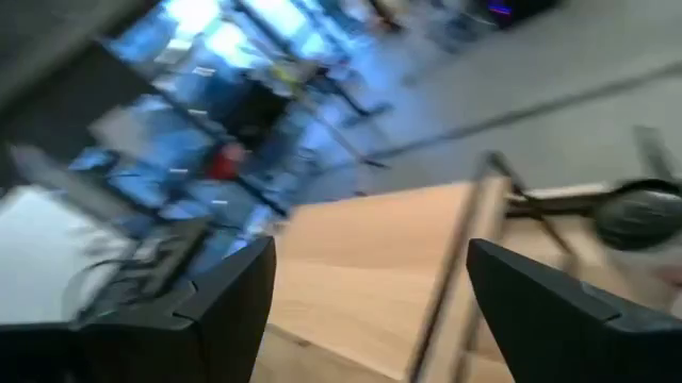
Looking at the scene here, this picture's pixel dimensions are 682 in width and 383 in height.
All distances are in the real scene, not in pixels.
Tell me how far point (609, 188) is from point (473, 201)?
18.0 centimetres

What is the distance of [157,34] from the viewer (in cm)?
281.3

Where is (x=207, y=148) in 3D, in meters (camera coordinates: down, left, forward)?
(-0.349, 1.141, 2.793)

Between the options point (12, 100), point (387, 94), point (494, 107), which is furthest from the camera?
point (387, 94)

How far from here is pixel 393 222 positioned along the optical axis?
38.6 centimetres

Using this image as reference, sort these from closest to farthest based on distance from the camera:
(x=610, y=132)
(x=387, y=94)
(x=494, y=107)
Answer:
(x=610, y=132) < (x=494, y=107) < (x=387, y=94)

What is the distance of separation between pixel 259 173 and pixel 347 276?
3.45 metres

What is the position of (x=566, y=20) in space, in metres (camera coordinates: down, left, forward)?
(-1.056, -1.347, 2.115)

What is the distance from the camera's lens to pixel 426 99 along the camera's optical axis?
274.2 cm

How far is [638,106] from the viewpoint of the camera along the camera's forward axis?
141.3 centimetres

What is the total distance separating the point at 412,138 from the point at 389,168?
11.03 inches

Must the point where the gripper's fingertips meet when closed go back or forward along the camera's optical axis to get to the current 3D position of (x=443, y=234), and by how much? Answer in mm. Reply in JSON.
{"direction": "forward", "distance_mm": 212}

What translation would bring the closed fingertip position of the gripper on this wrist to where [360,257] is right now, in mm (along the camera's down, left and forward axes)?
(56, -3, 276)

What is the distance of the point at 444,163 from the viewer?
2068 millimetres

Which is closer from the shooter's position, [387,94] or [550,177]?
[550,177]

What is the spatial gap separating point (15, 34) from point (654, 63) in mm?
3838

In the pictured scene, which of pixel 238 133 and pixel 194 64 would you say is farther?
pixel 194 64

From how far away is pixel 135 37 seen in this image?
107.95 inches

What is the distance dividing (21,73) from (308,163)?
2328mm

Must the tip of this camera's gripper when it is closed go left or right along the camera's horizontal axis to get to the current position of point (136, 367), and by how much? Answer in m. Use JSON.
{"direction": "left", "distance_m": 0.038}

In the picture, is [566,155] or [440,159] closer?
[566,155]

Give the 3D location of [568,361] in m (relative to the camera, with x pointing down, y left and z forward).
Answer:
(0.033, -0.043, 0.066)

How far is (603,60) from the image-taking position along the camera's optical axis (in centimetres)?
170.9

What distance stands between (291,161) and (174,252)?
2885 millimetres

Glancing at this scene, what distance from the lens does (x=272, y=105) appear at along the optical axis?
259.2 cm

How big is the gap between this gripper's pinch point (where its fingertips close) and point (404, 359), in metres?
0.20

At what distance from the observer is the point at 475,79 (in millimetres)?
2415
